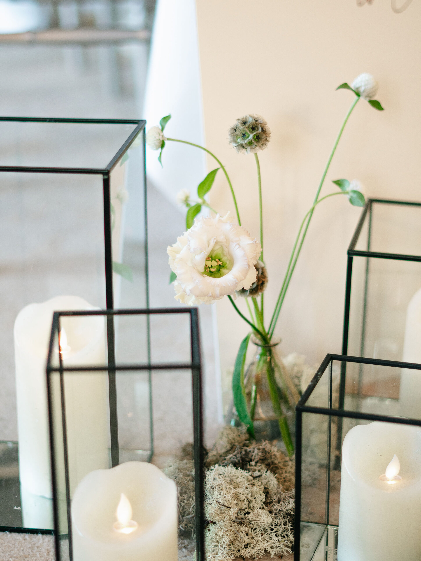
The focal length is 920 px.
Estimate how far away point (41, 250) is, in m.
0.713
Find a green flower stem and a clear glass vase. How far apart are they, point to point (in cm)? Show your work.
Green flower stem: pixel (305, 229), depth ~ 84.0 cm
Clear glass vase: pixel (269, 397), depth ~ 82.2 cm
Gap in the image plane ~ 15.5 cm
Depth gap = 84.0 - 82.2 = 1.8 cm
Straight-line distance = sqrt(gap in the image plane**2 + depth gap**2) = sqrt(15.5**2 + 1.8**2) = 15.6 cm
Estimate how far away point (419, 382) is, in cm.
63.3
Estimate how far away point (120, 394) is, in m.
0.593
